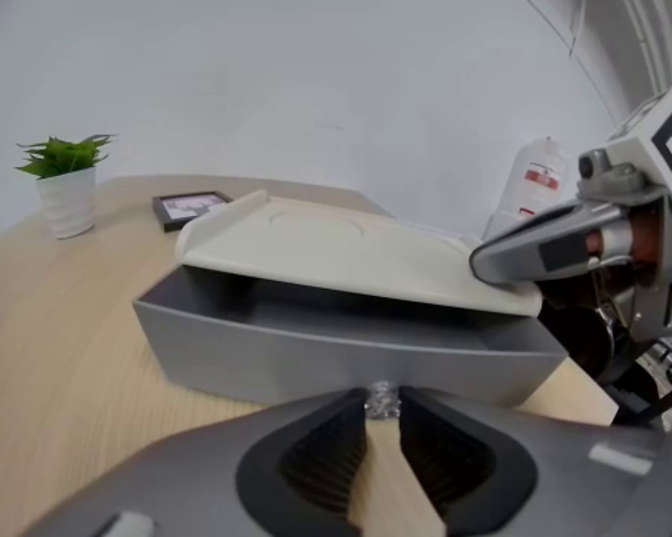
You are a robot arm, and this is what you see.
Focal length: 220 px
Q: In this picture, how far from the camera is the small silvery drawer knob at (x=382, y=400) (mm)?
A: 97 mm
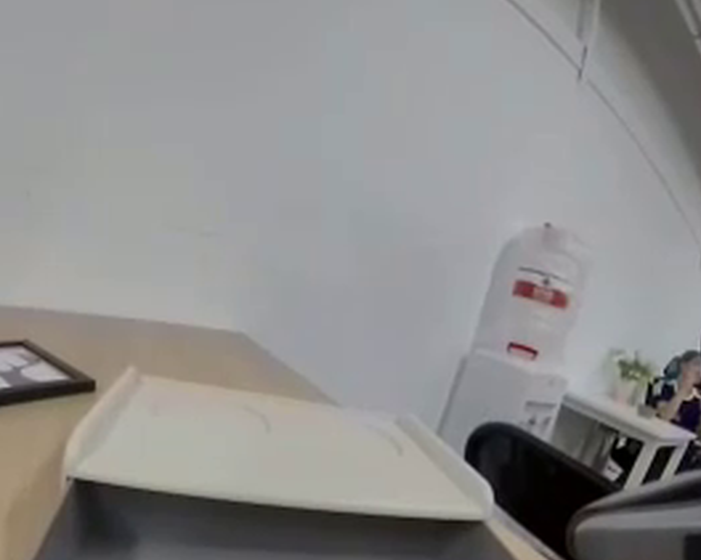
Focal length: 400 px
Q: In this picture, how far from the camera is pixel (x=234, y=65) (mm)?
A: 942 mm
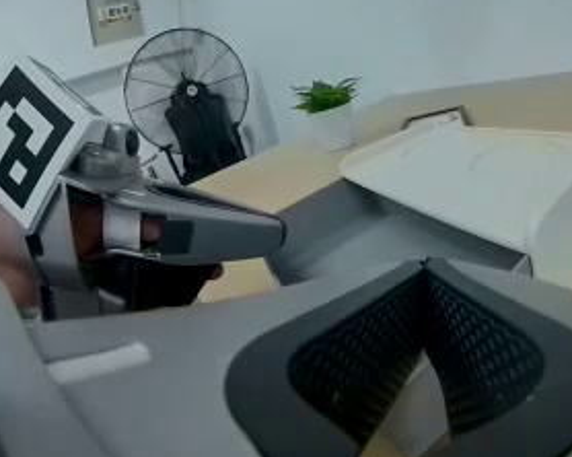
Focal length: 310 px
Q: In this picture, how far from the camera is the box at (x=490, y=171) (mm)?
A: 201 mm
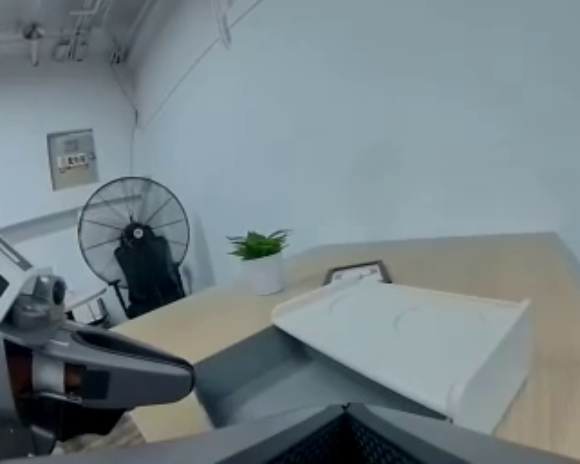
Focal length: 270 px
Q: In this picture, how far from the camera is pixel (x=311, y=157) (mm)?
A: 1251 mm
